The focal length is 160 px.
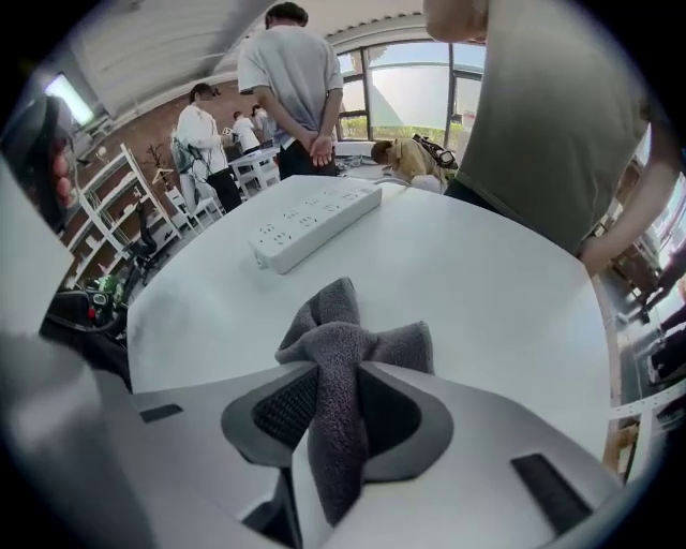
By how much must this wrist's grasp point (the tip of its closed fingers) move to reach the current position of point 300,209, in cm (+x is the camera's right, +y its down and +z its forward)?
(-5.6, -16.6, 13.5)

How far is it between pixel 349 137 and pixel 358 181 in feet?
13.922

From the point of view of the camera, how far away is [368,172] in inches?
100.11

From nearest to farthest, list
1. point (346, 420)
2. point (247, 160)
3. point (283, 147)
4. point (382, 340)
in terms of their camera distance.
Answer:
point (346, 420), point (382, 340), point (283, 147), point (247, 160)

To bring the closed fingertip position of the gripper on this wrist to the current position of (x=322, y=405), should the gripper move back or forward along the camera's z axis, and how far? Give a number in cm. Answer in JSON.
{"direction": "back", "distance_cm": 2.5}

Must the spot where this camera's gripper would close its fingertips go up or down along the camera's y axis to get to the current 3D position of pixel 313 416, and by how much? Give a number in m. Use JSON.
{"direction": "down", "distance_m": 0.030}

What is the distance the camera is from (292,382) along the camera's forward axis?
7.2 centimetres

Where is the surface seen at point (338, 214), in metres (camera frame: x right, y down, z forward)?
(-0.003, -0.095, 0.224)

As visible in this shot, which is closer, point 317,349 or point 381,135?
point 317,349

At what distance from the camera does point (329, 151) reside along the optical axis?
65.1cm

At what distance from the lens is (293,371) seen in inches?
3.11

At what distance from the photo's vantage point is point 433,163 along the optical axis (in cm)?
114.8

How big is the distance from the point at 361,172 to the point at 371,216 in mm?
2962

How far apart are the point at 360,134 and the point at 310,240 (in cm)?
424.4

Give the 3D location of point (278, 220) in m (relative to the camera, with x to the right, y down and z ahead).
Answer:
(-0.095, -0.093, 0.233)

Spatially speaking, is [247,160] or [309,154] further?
[247,160]

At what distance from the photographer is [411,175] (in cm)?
125.3

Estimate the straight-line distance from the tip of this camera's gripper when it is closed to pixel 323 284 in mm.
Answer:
94

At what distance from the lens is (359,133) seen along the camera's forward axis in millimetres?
2896

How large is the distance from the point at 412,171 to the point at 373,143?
2476 mm

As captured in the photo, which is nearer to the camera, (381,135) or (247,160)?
(247,160)

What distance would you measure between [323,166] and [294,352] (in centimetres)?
89.9

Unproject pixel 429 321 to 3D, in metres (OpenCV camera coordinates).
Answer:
(0.088, 0.040, 0.145)

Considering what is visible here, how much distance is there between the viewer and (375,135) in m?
2.789

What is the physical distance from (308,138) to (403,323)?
853mm

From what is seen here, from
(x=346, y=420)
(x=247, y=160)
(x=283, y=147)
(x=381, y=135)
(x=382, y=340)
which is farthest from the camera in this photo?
(x=381, y=135)

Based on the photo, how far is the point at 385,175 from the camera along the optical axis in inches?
94.39
